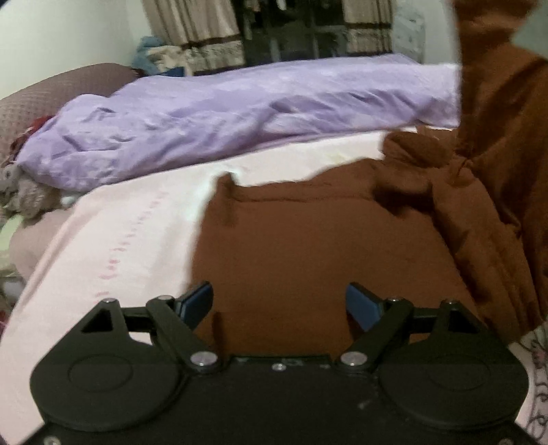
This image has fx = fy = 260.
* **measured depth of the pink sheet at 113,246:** 35 cm
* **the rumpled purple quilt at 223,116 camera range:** 56 cm
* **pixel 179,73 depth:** 185 cm
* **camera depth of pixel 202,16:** 166 cm
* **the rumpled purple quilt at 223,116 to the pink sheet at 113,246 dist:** 38 cm
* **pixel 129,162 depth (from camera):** 52 cm
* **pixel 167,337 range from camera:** 7 cm
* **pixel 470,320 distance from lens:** 7 cm
